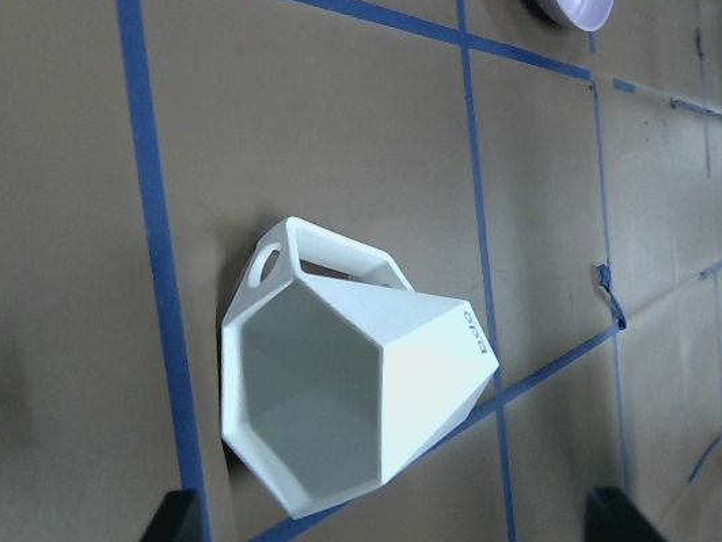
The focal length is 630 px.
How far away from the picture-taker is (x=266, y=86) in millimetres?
268

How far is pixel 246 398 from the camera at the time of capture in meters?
0.235

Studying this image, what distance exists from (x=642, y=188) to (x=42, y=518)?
26.41 inches

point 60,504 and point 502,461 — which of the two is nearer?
point 60,504

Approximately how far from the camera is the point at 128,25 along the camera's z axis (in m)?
0.218

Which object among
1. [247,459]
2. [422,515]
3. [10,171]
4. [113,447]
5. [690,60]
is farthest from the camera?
[690,60]

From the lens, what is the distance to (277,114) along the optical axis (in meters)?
0.272

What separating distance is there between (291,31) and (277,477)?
0.623ft

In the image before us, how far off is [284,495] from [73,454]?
0.236 ft

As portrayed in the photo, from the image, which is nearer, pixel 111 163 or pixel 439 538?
pixel 111 163

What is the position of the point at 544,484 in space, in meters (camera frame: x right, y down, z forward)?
(0.137, 0.159, 0.471)

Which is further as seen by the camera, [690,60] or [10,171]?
[690,60]

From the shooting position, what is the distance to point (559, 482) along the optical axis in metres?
0.492

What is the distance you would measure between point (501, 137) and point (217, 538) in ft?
1.037

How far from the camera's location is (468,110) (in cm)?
40.2

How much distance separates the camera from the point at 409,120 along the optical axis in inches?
13.77

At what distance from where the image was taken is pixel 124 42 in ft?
0.711

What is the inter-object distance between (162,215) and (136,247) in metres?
0.016

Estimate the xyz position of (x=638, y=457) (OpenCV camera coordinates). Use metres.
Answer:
(0.284, 0.191, 0.649)

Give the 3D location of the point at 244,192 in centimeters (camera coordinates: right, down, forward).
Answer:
(-4.7, -3.2, 25.6)

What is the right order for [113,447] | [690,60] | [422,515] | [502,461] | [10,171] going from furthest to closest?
[690,60], [502,461], [422,515], [113,447], [10,171]

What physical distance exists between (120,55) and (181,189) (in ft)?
0.165

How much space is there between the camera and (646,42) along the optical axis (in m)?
0.726
